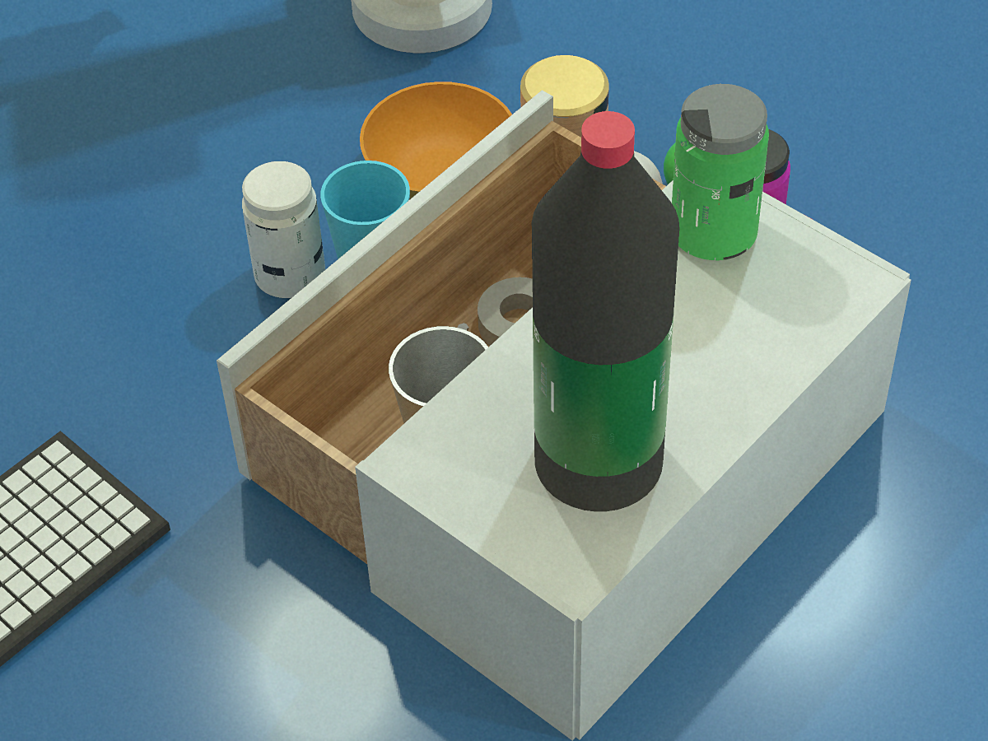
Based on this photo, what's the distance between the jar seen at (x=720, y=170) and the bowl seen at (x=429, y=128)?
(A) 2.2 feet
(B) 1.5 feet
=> (B) 1.5 feet
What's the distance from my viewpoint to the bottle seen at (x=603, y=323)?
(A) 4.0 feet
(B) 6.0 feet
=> (A) 4.0 feet
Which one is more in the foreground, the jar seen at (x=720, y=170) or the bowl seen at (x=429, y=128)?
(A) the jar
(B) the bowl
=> (A) the jar
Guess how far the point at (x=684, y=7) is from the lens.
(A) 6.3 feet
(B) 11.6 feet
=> (A) 6.3 feet
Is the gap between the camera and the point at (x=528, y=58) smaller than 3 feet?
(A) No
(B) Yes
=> (A) No
